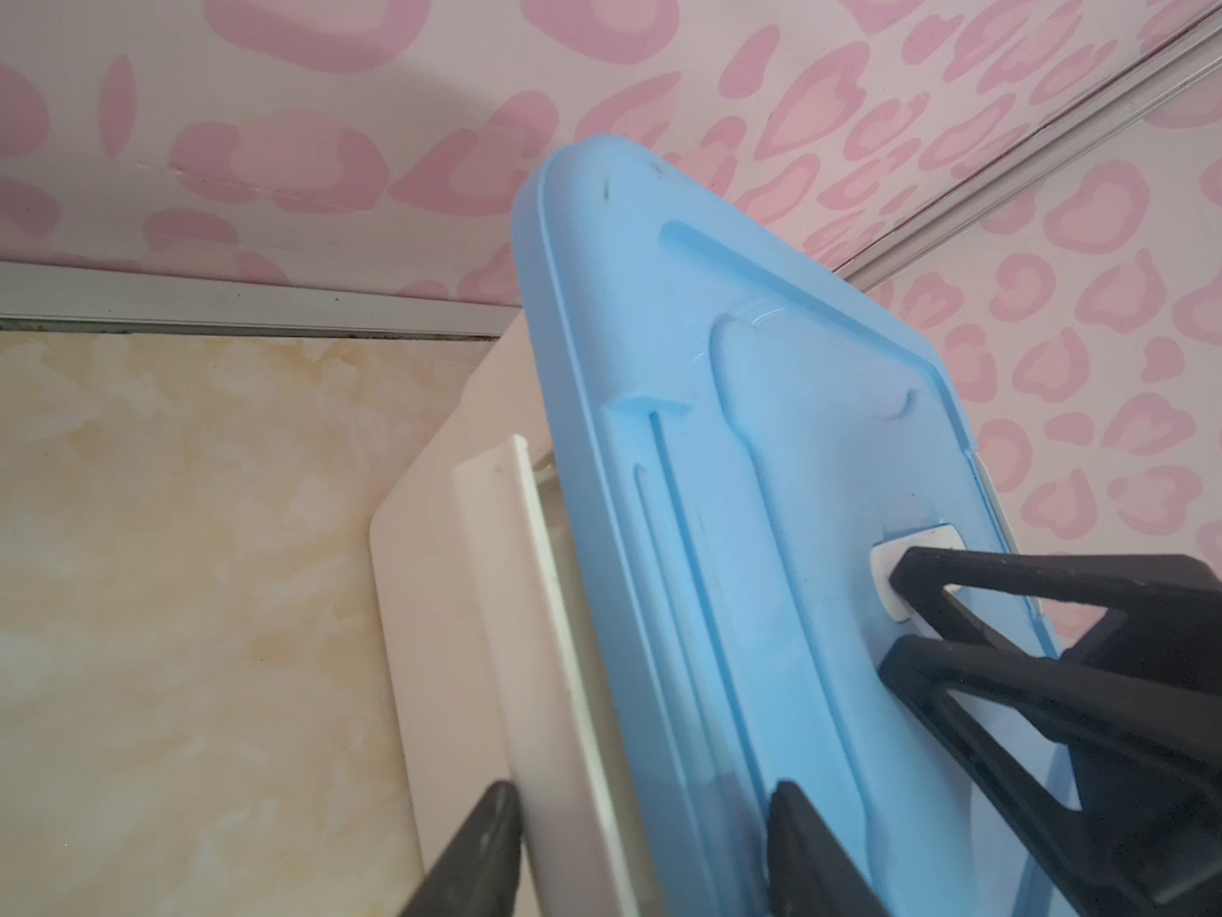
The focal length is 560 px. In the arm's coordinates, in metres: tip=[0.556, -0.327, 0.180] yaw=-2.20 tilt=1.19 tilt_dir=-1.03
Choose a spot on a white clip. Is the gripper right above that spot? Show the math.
White clip: pixel (893, 581)
Where the gripper would land: (634, 817)
Gap right in the picture ≈ 0.101 m
Gap up in the picture ≈ 0.066 m
Picture right, in the arm's axes = (cos(yaw), sin(yaw)) = (cos(-2.20), sin(-2.20)) = (-0.589, -0.808)
Picture up, in the arm's axes = (-sin(yaw), cos(yaw)) = (0.808, -0.589)
Move = gap right × picture right + gap up × picture up = 0.101 × (-0.589, -0.808) + 0.066 × (0.808, -0.589) = (-0.006, -0.120) m
New position = tip + move = (0.556, -0.327) + (-0.006, -0.120) = (0.550, -0.447) m
Distance to move = √((-0.006)² + (-0.120)²) = 0.120 m
Lined up (within 0.02 m)? 0.120 ≥ 0.02, so no
